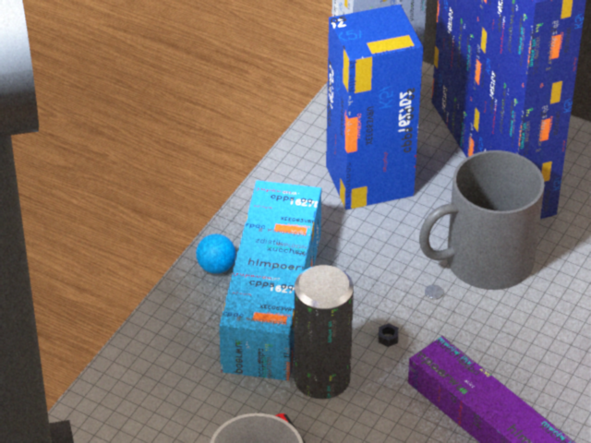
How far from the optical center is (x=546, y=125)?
1.943 m

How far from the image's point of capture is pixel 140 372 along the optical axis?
6.206ft

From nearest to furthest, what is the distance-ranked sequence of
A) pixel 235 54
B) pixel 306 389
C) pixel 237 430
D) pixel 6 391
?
pixel 6 391
pixel 237 430
pixel 306 389
pixel 235 54

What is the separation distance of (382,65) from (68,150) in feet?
4.465

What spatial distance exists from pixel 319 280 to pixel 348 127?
0.227 metres

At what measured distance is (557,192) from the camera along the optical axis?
79.43 inches

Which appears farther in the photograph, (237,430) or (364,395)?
(364,395)

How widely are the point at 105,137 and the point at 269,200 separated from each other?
130.3 centimetres

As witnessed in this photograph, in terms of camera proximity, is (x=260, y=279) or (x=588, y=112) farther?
(x=588, y=112)

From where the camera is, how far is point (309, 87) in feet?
10.881

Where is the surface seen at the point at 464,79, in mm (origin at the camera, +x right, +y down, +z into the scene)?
(173, -145, 2048)

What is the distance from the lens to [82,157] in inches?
125.78

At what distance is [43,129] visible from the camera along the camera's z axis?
10.632 ft

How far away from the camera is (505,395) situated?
1.825 meters

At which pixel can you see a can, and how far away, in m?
(322, 331), 1.796 m

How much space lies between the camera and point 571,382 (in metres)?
1.885

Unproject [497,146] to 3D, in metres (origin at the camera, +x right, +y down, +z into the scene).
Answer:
(0.202, -0.075, 2.007)

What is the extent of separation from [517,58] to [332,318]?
1.049 feet
